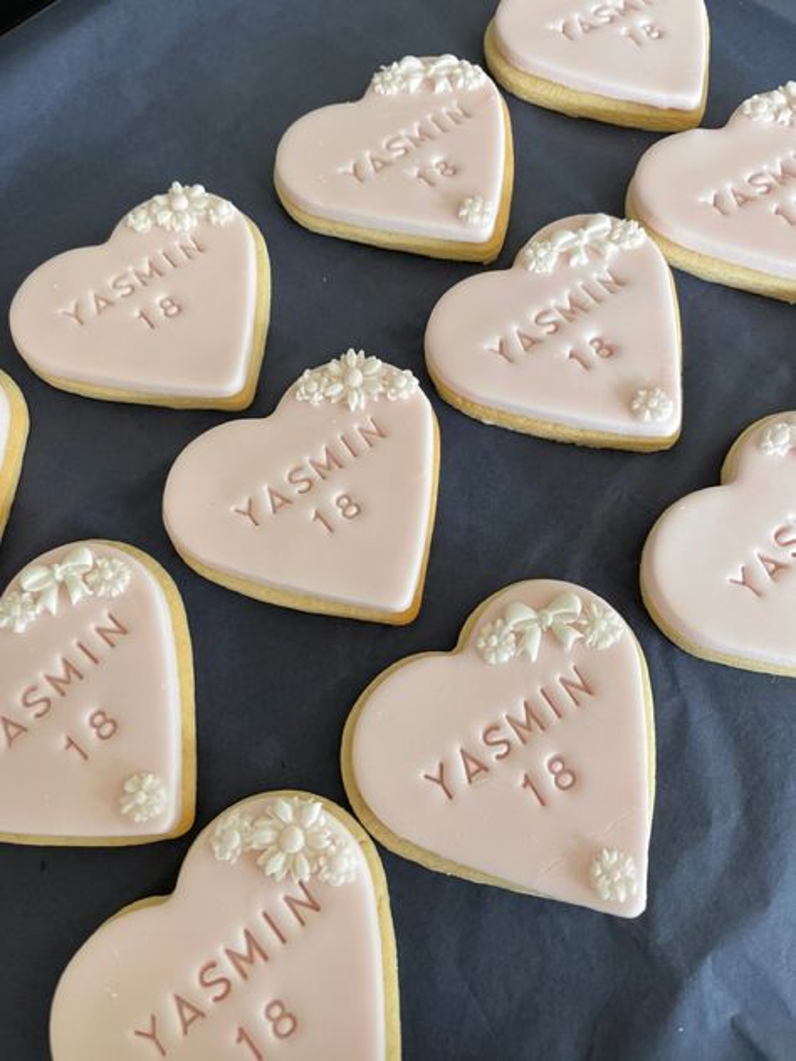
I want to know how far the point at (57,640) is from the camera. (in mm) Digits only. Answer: 364
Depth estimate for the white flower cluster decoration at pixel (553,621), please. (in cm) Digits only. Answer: 36.1
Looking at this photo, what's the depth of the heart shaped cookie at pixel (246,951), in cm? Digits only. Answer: 33.6
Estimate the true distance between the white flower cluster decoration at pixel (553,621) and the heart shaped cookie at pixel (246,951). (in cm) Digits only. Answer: 9.4
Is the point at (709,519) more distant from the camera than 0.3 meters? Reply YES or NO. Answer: YES
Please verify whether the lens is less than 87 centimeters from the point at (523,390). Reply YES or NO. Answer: YES
